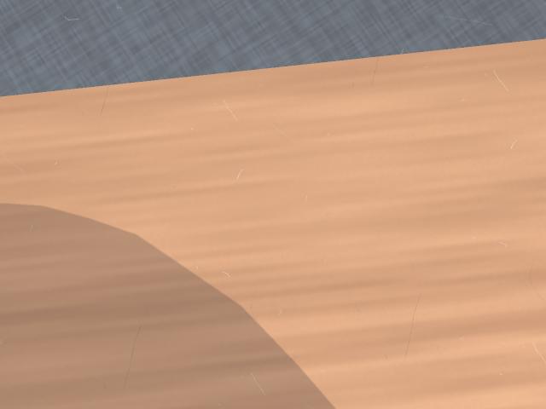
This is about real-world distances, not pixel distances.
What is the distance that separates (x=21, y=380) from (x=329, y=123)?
0.251 ft

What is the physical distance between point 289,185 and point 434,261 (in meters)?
0.03

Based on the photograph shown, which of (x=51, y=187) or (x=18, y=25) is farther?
(x=18, y=25)

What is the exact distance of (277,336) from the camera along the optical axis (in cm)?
21.0

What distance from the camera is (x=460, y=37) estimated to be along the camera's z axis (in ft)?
1.83

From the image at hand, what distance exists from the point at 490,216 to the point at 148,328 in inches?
2.71

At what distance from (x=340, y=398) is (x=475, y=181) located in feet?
0.16

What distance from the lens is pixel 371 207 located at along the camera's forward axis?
0.21m

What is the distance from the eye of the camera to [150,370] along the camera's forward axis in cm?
21.0

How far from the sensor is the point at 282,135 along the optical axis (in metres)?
0.22

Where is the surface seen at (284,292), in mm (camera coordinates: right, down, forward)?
(2, 17, 212)

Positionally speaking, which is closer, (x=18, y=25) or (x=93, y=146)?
(x=93, y=146)

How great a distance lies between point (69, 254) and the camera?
0.21 m

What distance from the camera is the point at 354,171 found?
215 millimetres

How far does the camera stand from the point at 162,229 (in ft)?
0.70

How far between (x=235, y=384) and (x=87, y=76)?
1.218 feet

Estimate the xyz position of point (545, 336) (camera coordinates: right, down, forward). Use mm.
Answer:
(51, 25, 210)

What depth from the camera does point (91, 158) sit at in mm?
216

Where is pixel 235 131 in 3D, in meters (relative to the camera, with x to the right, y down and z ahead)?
(-0.007, -0.014, 0.217)

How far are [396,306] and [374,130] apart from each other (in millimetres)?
34
